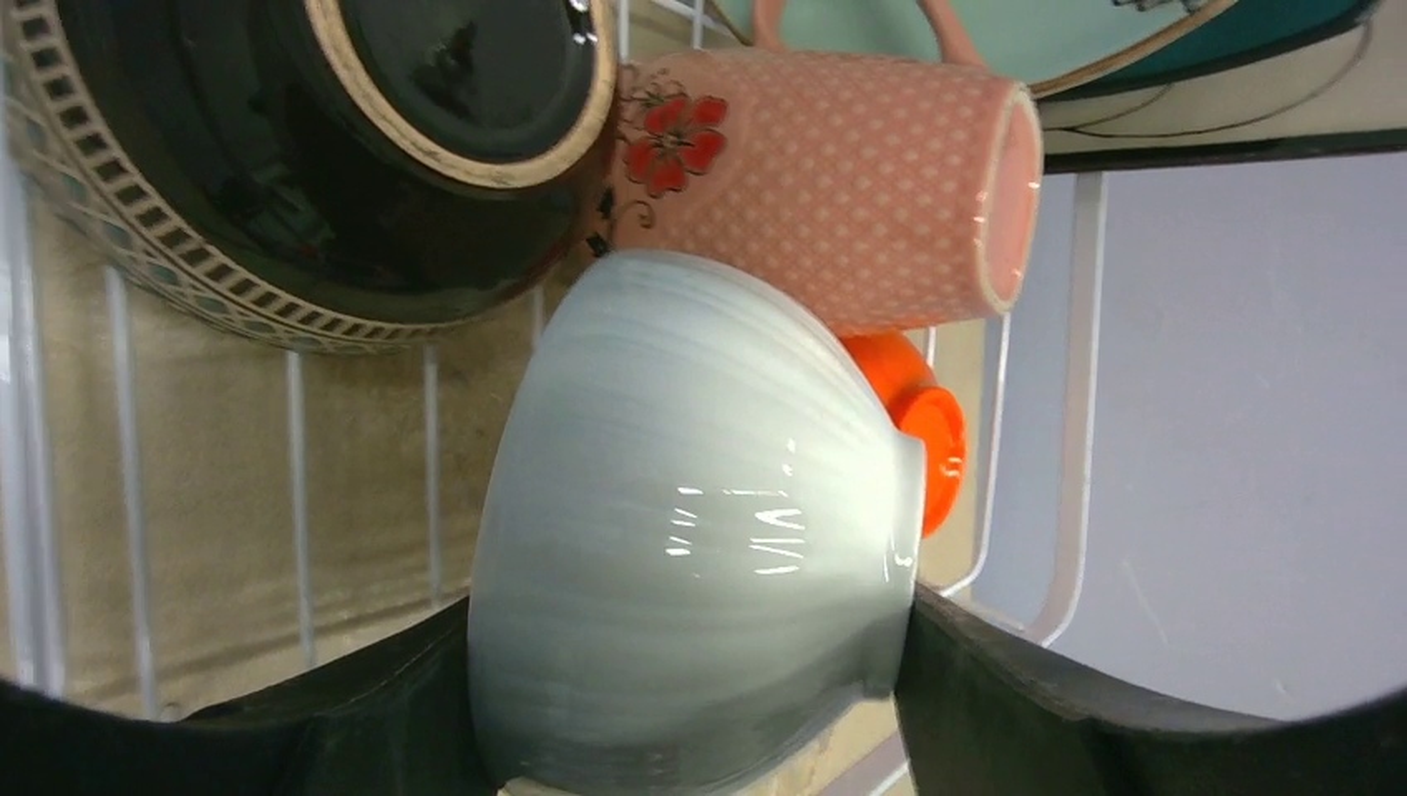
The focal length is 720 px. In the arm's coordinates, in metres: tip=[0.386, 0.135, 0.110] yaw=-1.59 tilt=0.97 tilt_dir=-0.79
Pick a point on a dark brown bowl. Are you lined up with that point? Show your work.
Dark brown bowl: pixel (324, 161)
Spot straight below the gripper: (468, 505)
Gap right in the image ≈ -0.063 m
Gap up in the image ≈ 0.076 m
Image right, in the arm's axes = (cos(yaw), sin(yaw)) = (cos(-1.59), sin(-1.59)) = (-0.019, -1.000)
Image up, in the arm's axes = (-sin(yaw), cos(yaw)) = (1.000, -0.019)
Move = gap right × image right + gap up × image up = -0.063 × (-0.019, -1.000) + 0.076 × (1.000, -0.019) = (0.077, 0.062) m
Target = tip + move = (0.386, 0.135) + (0.077, 0.062) = (0.463, 0.197) m
Length of the move = √(0.077² + 0.062²) = 0.099 m
Lined up (within 0.02 m)? 0.099 ≥ 0.02, so no
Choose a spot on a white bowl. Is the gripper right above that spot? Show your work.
White bowl: pixel (696, 554)
Spot straight below the gripper: (468, 505)
Gap right in the image ≈ -0.035 m, after correcting for the viewing angle (in raw pixels, the point is right of the landing spot)
Gap up in the image ≈ 0.021 m, after correcting for the viewing angle (in raw pixels, the point is below the landing spot)
Image right, in the arm's axes = (cos(yaw), sin(yaw)) = (cos(-1.59), sin(-1.59)) = (-0.019, -1.000)
Image up, in the arm's axes = (-sin(yaw), cos(yaw)) = (1.000, -0.019)
Move = gap right × image right + gap up × image up = -0.035 × (-0.019, -1.000) + 0.021 × (1.000, -0.019) = (0.022, 0.035) m
Target = tip + move = (0.386, 0.135) + (0.022, 0.035) = (0.408, 0.170) m
Length of the move = √(0.022² + 0.035²) = 0.041 m
Lined up (within 0.02 m)? 0.041 ≥ 0.02, so no
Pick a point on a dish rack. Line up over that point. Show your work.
Dish rack: pixel (266, 448)
Spot straight below the gripper: (468, 505)
Gap right in the image ≈ -0.053 m
Gap up in the image ≈ 0.023 m
Image right, in the arm's axes = (cos(yaw), sin(yaw)) = (cos(-1.59), sin(-1.59)) = (-0.019, -1.000)
Image up, in the arm's axes = (-sin(yaw), cos(yaw)) = (1.000, -0.019)
Move = gap right × image right + gap up × image up = -0.053 × (-0.019, -1.000) + 0.023 × (1.000, -0.019) = (0.024, 0.053) m
Target = tip + move = (0.386, 0.135) + (0.024, 0.053) = (0.410, 0.188) m
Length of the move = √(0.024² + 0.053²) = 0.058 m
Lined up before the move (within 0.02 m)? 0.058 ≥ 0.02, so no
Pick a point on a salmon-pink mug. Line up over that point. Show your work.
Salmon-pink mug: pixel (833, 169)
Spot straight below the gripper: (468, 505)
Gap right in the image ≈ 0.032 m
Gap up in the image ≈ 0.086 m
Image right, in the arm's axes = (cos(yaw), sin(yaw)) = (cos(-1.59), sin(-1.59)) = (-0.019, -1.000)
Image up, in the arm's axes = (-sin(yaw), cos(yaw)) = (1.000, -0.019)
Move = gap right × image right + gap up × image up = 0.032 × (-0.019, -1.000) + 0.086 × (1.000, -0.019) = (0.085, -0.034) m
Target = tip + move = (0.386, 0.135) + (0.085, -0.034) = (0.471, 0.101) m
Length of the move = √(0.085² + (-0.034)²) = 0.092 m
Lined up before the move (within 0.02 m)? 0.092 ≥ 0.02, so no
